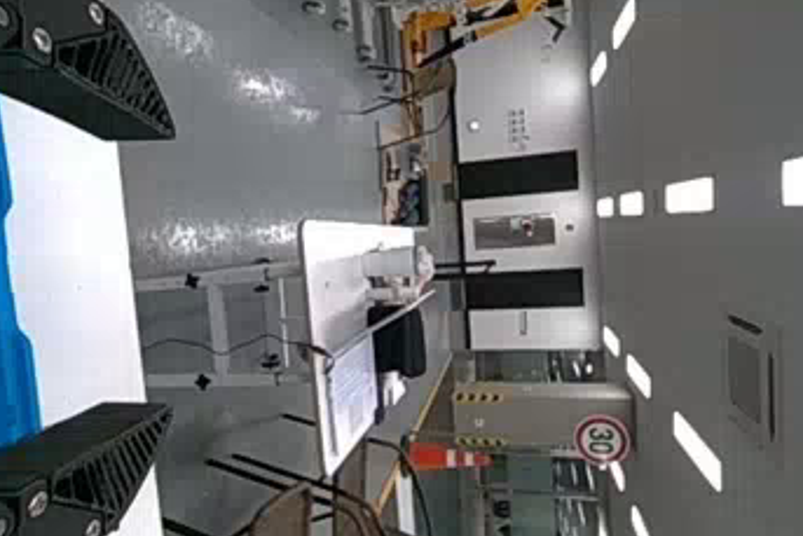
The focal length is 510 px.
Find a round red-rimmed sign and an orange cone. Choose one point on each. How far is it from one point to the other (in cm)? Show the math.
Round red-rimmed sign: pixel (602, 438), depth ≈ 447.9 cm
Orange cone: pixel (434, 457), depth ≈ 473.2 cm
Difference in the image plane ≈ 148.4 cm
Depth difference = 473.2 − 447.9 = 25.3 cm
Straight-line distance = √(difference in the image plane² + depth difference²) = √(148.4² + 25.3²) = 150.5 cm
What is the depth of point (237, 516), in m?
2.05
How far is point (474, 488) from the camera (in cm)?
900.3
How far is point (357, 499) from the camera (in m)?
1.85
